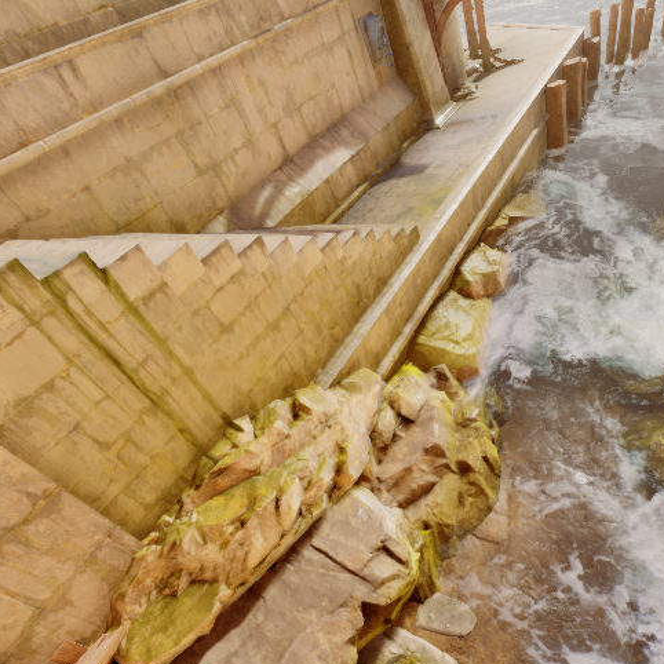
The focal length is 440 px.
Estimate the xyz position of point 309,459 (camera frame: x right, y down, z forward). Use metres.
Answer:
(-0.22, 1.33, 4.58)

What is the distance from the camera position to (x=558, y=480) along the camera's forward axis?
199 inches

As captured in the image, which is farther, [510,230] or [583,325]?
[510,230]

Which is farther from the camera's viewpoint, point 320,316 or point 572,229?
point 572,229

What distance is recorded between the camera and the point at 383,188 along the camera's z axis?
909cm

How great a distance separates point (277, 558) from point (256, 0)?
26.5 feet

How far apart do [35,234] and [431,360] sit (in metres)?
5.24

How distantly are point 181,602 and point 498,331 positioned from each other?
5.80 meters

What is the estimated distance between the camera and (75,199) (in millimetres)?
5655

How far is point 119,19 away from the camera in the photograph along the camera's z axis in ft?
19.6

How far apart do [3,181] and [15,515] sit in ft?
12.3

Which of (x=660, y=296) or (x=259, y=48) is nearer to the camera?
(x=660, y=296)

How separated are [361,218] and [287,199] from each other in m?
1.44

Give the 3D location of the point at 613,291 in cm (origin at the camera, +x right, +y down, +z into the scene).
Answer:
(490, -70, 725)

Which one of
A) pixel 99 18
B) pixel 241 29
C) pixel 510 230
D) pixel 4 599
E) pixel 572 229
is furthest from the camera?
pixel 572 229

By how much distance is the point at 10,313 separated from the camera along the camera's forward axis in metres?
2.99

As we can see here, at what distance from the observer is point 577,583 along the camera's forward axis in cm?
421

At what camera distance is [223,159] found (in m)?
7.16

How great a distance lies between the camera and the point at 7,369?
302 cm

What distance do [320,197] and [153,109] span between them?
3.07 meters

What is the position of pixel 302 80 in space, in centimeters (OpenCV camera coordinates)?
(-50, -457, 822)

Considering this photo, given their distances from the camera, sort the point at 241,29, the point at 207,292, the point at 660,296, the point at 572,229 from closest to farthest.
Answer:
the point at 207,292 → the point at 660,296 → the point at 241,29 → the point at 572,229

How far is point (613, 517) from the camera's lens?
4.54m
